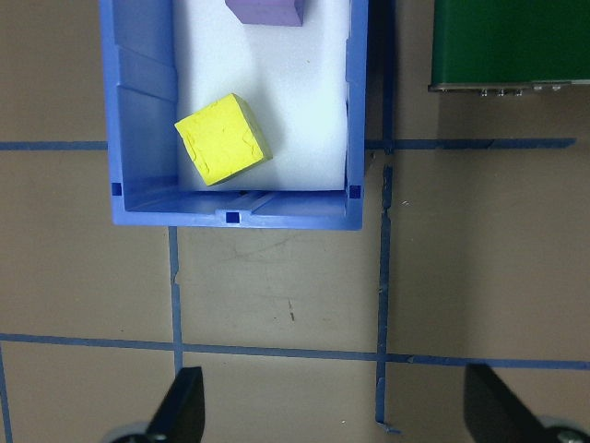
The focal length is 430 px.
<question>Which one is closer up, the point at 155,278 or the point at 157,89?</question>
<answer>point at 157,89</answer>
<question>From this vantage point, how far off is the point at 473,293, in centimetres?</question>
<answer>45</answer>
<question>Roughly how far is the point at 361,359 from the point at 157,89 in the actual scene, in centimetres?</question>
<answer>35</answer>
